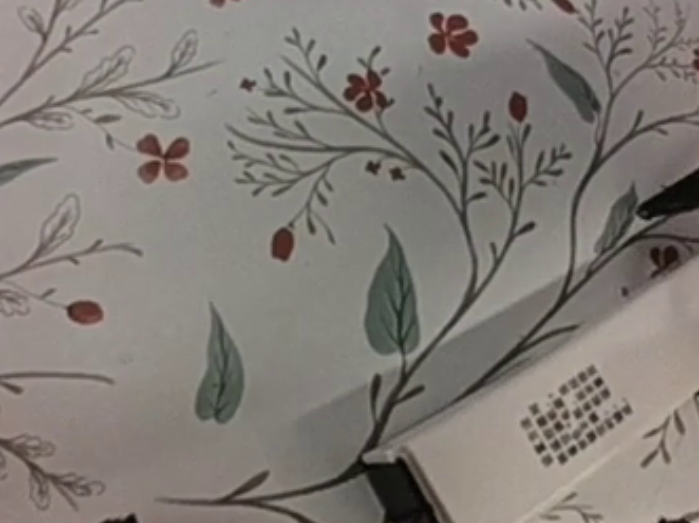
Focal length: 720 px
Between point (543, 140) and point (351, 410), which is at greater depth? Point (543, 140) is deeper.
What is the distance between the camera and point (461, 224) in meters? Roughly 0.187 m.
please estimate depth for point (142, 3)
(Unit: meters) Looks like 0.181 m.
